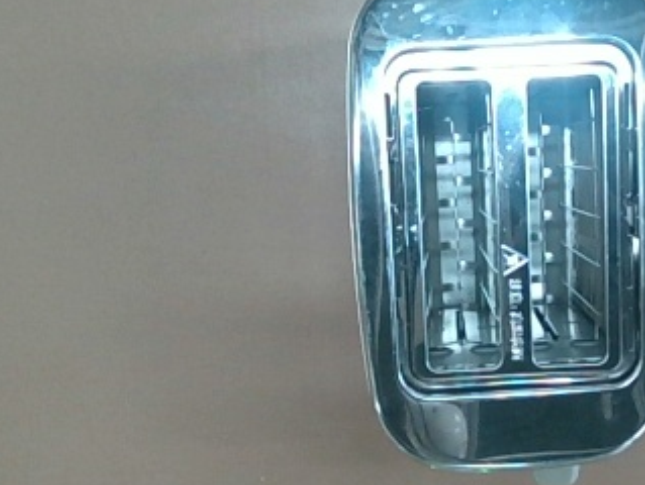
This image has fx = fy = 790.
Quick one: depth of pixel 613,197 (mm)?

365 millimetres

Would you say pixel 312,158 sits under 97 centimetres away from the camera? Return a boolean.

true

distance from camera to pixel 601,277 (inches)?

15 inches

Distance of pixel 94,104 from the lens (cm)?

57 centimetres

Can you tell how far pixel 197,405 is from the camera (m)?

0.59 metres

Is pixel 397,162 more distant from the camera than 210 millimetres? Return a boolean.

true

